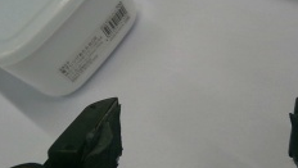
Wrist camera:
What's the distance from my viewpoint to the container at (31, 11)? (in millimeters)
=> 190 mm
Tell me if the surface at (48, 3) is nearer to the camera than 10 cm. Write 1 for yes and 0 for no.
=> 0
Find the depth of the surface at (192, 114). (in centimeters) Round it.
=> 18 cm
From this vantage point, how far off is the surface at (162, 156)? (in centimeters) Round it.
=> 17 cm
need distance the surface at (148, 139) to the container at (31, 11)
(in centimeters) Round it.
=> 11 cm
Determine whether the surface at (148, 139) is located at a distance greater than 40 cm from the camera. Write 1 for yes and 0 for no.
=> 0
